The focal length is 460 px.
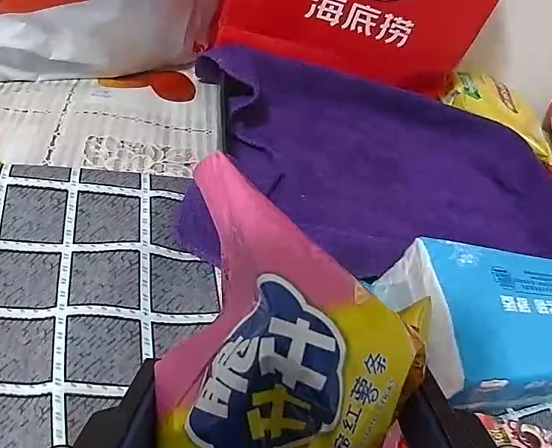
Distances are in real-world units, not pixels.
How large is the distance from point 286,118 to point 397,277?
0.18 meters

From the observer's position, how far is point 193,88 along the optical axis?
372 mm

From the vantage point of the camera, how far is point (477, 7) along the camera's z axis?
35.0 centimetres

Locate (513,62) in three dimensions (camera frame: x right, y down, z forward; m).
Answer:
(0.320, -0.224, 0.534)

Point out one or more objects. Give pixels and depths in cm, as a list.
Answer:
- pink-and-yellow snack bag (284,404): 8.3 cm

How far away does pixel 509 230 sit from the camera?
365mm

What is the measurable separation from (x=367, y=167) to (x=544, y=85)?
1.352 feet

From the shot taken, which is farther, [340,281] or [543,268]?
[543,268]

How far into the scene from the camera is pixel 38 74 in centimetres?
31.9

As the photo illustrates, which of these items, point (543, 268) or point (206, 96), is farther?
point (206, 96)

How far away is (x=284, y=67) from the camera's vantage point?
1.239 feet

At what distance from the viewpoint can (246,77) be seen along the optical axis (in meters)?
0.34

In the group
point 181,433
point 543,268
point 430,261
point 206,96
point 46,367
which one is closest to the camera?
point 181,433

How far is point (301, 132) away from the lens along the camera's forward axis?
36.5cm

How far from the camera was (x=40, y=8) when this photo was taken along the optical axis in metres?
0.27

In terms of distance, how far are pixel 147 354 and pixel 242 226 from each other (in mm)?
131

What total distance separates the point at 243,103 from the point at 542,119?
1.724ft

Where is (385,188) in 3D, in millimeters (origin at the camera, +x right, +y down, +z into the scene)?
(84, -28, 346)
